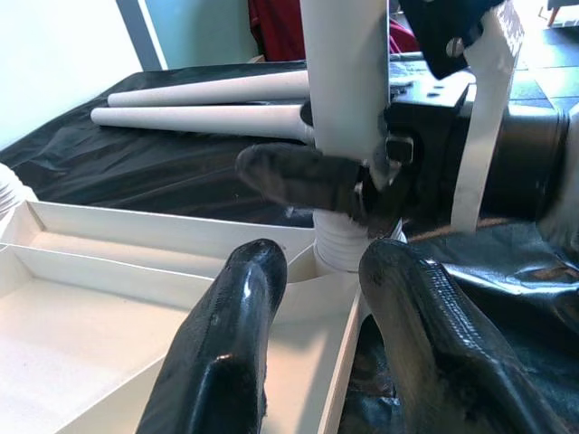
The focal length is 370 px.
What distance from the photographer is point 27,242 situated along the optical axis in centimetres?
30.4

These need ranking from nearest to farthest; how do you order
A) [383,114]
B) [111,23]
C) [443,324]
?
[443,324] → [383,114] → [111,23]

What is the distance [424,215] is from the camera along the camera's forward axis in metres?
0.162

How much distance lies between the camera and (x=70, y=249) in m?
0.300

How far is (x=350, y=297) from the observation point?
20.4 cm

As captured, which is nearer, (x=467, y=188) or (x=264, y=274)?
(x=264, y=274)

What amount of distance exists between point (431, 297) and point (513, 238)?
21.6 cm

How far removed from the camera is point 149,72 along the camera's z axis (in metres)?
0.701

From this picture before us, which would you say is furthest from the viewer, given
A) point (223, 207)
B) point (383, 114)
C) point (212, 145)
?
point (212, 145)

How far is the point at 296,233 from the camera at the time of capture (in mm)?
238

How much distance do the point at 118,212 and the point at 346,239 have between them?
0.608ft

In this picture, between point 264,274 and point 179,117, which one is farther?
point 179,117

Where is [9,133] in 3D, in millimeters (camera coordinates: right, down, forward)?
(-424, -124, 549)

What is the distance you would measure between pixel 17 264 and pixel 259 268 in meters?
0.267

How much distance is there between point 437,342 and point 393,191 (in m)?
0.106

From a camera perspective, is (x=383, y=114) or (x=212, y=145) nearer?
(x=383, y=114)

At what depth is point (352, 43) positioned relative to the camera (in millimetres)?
138

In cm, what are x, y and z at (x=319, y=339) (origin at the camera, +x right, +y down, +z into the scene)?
(1.5, 6.6, 19.6)

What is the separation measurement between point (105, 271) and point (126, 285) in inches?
0.70

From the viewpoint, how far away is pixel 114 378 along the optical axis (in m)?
0.189

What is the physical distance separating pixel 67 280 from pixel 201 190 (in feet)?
0.421

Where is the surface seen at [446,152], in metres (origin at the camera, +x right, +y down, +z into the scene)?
(0.060, -0.025, 0.142)

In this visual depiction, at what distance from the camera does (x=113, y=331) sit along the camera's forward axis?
218 millimetres
